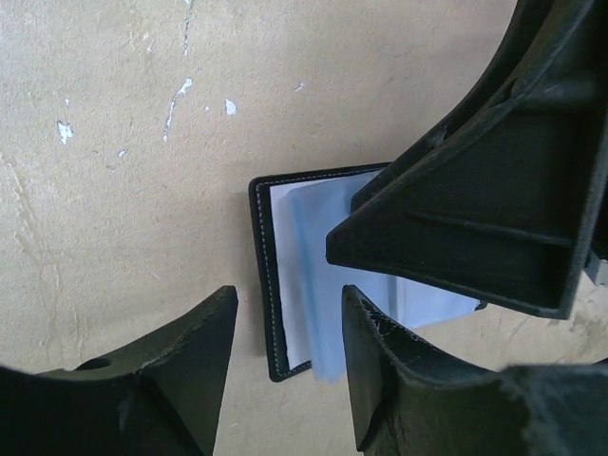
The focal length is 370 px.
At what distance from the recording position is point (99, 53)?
0.506 ft

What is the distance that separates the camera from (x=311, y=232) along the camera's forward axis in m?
0.187

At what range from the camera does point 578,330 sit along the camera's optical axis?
11.84 inches

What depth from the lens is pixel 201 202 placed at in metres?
0.179

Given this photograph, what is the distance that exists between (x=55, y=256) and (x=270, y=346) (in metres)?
0.108

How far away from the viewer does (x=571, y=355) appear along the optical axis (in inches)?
11.94

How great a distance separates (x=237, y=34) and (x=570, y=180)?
150 mm

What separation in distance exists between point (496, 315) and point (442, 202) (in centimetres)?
18.5

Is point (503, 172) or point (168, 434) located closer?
point (168, 434)

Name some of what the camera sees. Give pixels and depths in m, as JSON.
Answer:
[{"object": "card holder", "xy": [286, 275], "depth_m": 0.188}]

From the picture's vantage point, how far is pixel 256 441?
21.1 cm

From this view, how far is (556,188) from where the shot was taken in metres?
0.104

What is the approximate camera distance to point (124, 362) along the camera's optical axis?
0.073 m

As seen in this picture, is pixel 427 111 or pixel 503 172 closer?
pixel 503 172

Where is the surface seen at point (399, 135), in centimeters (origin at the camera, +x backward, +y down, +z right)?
(-21.2, -5.5, 5.2)

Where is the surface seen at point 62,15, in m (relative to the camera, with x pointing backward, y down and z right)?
(-0.148, -0.087, -0.100)

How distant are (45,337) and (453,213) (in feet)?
0.588

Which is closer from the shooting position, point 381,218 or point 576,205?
point 576,205
